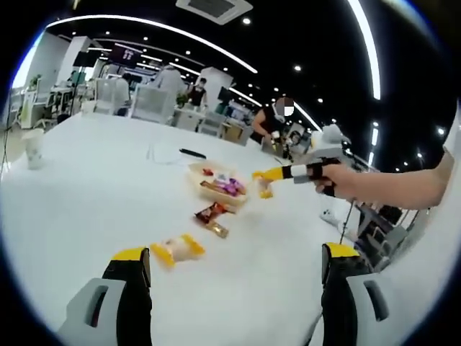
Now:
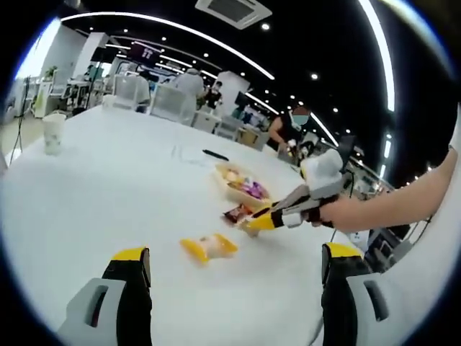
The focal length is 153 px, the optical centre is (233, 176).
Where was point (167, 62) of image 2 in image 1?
[150, 62]
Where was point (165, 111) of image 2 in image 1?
[147, 112]
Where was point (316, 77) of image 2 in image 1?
[300, 69]
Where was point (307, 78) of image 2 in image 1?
[290, 70]
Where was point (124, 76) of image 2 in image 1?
[106, 79]
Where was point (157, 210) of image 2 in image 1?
[128, 214]
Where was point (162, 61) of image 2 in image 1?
[145, 61]
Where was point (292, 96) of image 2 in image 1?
[276, 89]
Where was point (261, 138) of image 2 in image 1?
[246, 132]
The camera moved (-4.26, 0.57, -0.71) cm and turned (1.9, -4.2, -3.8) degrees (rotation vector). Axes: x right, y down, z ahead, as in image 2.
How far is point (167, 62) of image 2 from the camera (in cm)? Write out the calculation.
In image 1: (150, 62)
Lens distortion: too large to triangulate
Estimated depth ≈ 433.9 cm
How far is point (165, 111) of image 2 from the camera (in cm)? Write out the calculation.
In image 1: (147, 112)
Lens distortion: too large to triangulate
Estimated depth ≈ 156.1 cm
